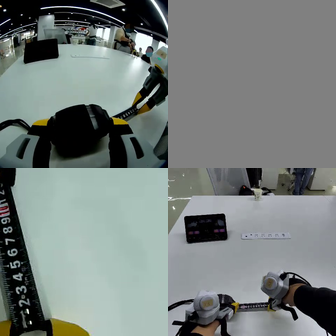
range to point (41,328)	11.0 cm
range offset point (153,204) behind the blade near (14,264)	7.9 cm
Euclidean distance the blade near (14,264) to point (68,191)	9.1 cm
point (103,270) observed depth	15.5 cm
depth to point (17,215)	13.0 cm
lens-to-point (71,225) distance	15.6 cm
